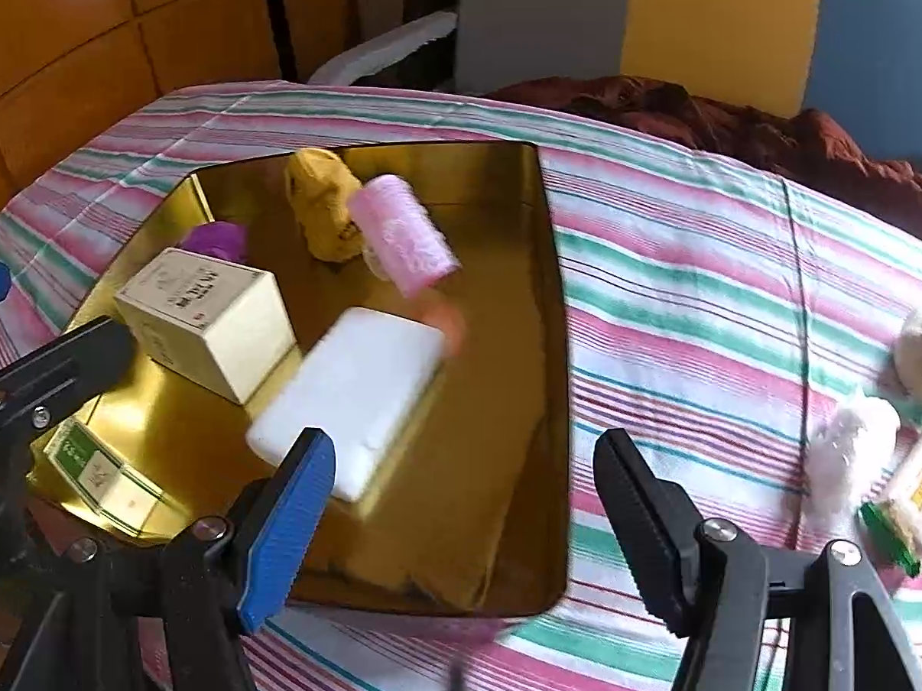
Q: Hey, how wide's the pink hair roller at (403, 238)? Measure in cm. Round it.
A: 4 cm or so.
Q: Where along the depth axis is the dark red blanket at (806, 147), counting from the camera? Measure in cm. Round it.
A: 55 cm.
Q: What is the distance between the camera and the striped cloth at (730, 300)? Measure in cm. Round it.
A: About 27 cm.
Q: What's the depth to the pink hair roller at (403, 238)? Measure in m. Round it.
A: About 0.25 m.
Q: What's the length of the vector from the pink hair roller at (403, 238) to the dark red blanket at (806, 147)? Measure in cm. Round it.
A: 68 cm or so.
